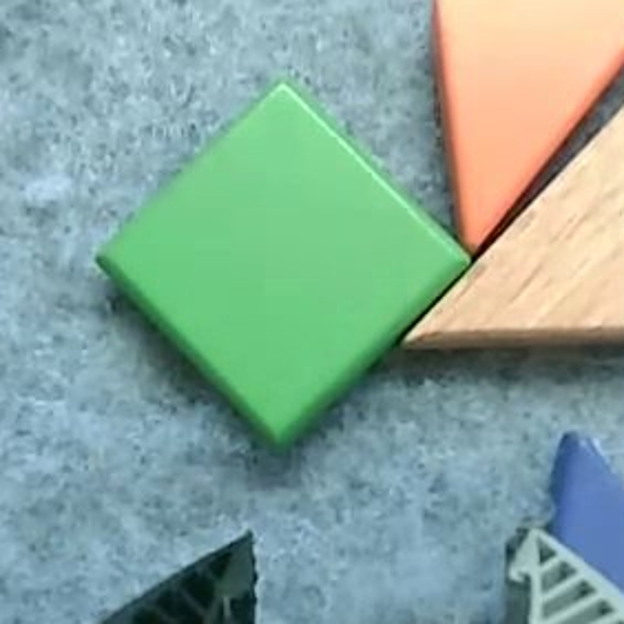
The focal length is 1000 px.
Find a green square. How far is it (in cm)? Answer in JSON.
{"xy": [279, 260], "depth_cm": 12.8}
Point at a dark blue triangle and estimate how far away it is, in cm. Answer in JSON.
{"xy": [598, 521], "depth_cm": 12.4}
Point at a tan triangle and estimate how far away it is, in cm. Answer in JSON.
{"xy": [578, 271], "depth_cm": 12.7}
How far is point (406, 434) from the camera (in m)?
0.135
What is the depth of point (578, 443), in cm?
12.7
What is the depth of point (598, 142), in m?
0.129
